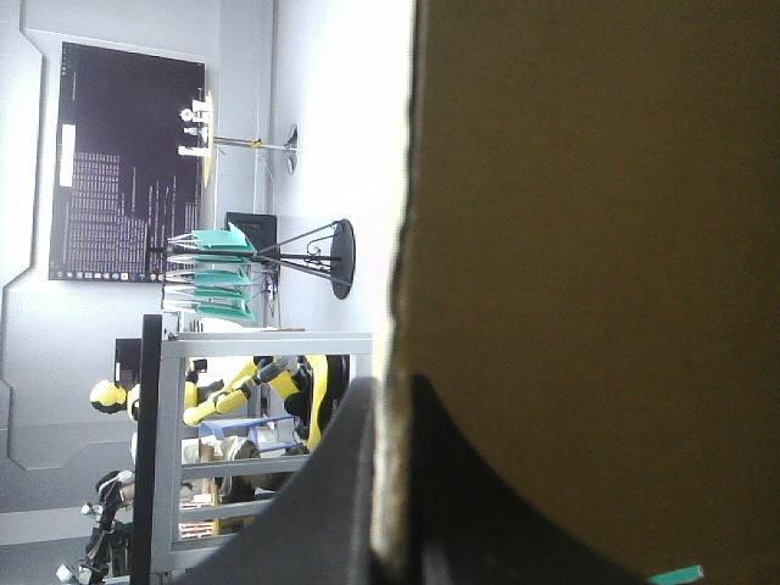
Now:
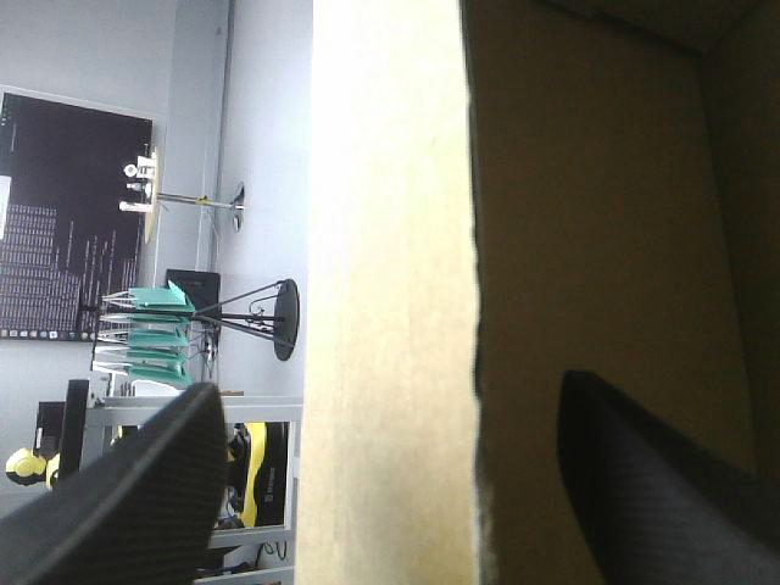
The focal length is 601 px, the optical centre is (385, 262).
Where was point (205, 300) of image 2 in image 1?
[263, 241]
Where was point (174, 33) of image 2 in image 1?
out of view
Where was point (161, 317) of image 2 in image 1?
[224, 258]
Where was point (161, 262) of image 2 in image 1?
[220, 205]
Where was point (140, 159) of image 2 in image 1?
[195, 103]
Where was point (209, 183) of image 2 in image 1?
[262, 126]
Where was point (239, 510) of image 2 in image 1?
[305, 437]
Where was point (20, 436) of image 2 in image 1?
[100, 370]
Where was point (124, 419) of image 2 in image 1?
[196, 351]
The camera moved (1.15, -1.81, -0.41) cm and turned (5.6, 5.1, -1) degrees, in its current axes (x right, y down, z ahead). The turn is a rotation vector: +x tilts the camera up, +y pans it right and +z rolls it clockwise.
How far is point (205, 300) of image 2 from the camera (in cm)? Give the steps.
Match in image 1: (263, 241)
Lens distortion: small
Without the rotation = (263, 241) rotated by (-5.6, -5.1, 1) degrees = (206, 297)
Parallax in y = 297 - 300 = -3 px, too small to triangulate
Depth by eye ~ 565.8 cm
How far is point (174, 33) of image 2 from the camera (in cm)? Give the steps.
Match in image 1: out of view, so can't triangulate
Depth by eye ~ 652.1 cm
